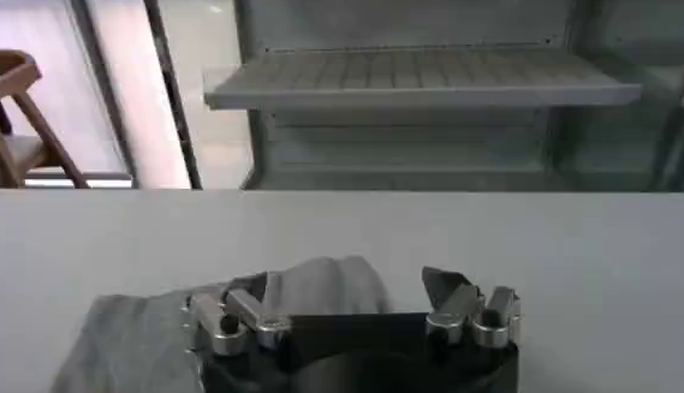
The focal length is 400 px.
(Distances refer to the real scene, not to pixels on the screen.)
> Please compute the straight-line distance between pixel (166,239) and pixel (37,166). No need to be exact.
As the crow flies, pixel (166,239) to pixel (37,166) is 140 centimeters.
> Measure how far pixel (156,213) and pixel (505,33) are from each other. No need to be exact.
A straight line from pixel (156,213) to pixel (505,33) would be 107 centimeters long.
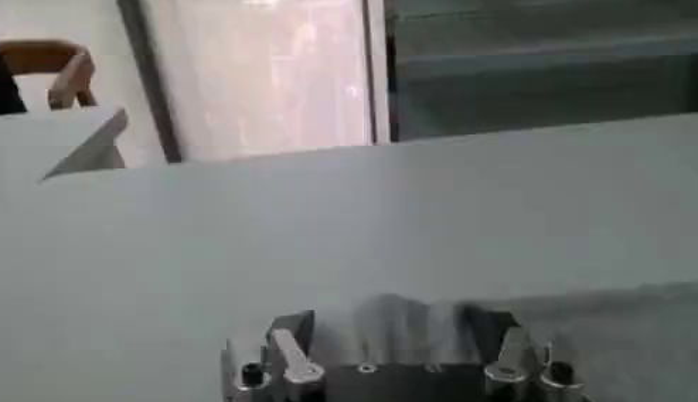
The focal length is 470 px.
> Please compute the straight-line distance between pixel (584,324) and pixel (128,23). No need to be exact.
As the crow flies, pixel (584,324) to pixel (128,23) is 156 centimeters.
> Measure how far pixel (598,343) and pixel (99,245) are from each other. No need to be exact.
A straight line from pixel (598,343) to pixel (99,245) would be 30 centimeters long.
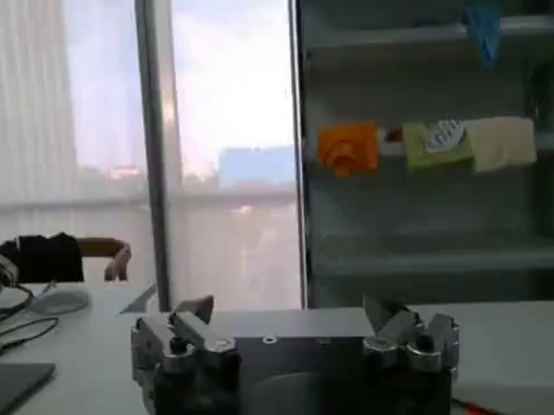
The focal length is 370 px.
> Please compute the straight-line distance between pixel (111,24) and pixel (515,105). No need to be exact.
As the crow flies, pixel (111,24) to pixel (515,105) is 181 centimeters.
> Measure how far pixel (24,129) and pixel (359,143) are from each other. No need to be exact.
A straight line from pixel (24,129) to pixel (359,143) would be 169 centimeters long.
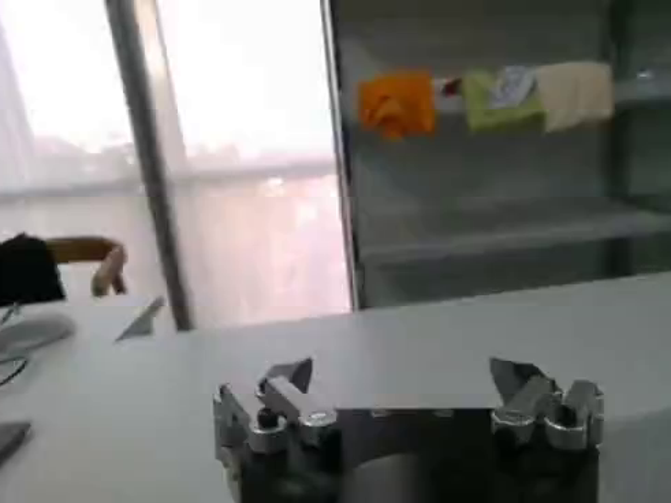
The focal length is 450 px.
> Please compute the straight-line distance between pixel (197,279) and pixel (310,197). No need to be exact.
As the crow flies, pixel (197,279) to pixel (310,197) is 56 centimeters.
> Measure how far pixel (422,174) and pixel (451,201) are from each other. No need to be exact.
A straight line from pixel (422,174) to pixel (451,201) would be 14 centimeters long.
